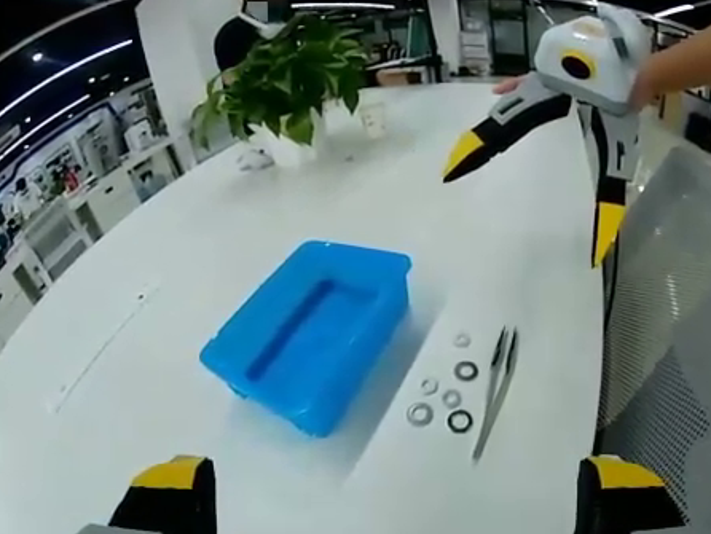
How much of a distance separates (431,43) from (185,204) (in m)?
1.48

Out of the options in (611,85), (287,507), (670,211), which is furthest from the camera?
(670,211)

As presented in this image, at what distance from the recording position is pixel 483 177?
0.52 meters

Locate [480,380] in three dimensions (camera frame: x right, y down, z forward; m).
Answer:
(0.096, 0.086, 0.235)

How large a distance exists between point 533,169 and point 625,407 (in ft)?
1.45

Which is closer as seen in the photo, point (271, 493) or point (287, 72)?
point (271, 493)

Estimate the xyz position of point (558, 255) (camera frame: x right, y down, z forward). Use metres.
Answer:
(0.226, -0.019, 0.329)

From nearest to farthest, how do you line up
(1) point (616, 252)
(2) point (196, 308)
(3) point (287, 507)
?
(3) point (287, 507) < (1) point (616, 252) < (2) point (196, 308)

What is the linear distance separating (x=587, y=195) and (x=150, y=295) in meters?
0.69

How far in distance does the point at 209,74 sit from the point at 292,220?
10.848 ft

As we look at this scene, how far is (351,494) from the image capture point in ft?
0.61

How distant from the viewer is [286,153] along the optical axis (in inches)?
28.92

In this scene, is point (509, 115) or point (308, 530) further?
point (509, 115)

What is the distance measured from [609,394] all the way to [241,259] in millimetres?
473

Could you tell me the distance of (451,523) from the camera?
0.15 metres

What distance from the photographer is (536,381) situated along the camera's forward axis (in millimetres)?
220

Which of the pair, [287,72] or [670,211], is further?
[287,72]

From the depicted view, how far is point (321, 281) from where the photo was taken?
36.5 centimetres

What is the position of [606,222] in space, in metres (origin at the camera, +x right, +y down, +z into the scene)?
(0.172, -0.038, 0.186)

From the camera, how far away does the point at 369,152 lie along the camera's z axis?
0.72 m

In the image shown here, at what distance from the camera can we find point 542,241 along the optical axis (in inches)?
14.00

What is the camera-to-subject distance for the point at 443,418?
217mm
